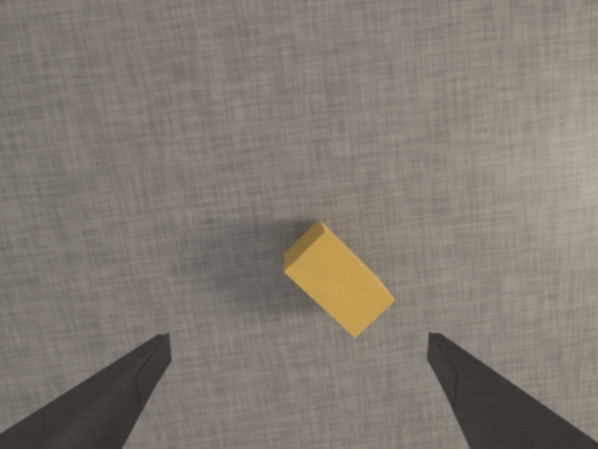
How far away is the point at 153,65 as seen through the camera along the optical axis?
286 mm

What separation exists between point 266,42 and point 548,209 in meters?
0.280

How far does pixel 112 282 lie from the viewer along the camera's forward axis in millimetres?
317

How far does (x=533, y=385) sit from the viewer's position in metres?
0.349

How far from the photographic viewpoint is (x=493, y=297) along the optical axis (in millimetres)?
331

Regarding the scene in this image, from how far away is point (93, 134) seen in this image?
11.58 inches

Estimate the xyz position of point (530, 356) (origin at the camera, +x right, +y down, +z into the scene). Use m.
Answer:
(0.223, 0.127, 0.343)

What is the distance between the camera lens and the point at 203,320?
326 mm

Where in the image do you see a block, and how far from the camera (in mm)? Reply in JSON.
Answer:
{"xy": [336, 279], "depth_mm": 267}

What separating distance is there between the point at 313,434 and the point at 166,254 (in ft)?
0.722

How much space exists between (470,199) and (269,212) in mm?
175

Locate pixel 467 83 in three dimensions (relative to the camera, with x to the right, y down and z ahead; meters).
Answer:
(0.139, -0.116, 0.295)

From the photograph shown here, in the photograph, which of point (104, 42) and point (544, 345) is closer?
point (104, 42)

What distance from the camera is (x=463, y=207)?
31.4 cm

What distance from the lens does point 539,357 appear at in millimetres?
344

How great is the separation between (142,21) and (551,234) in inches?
15.15
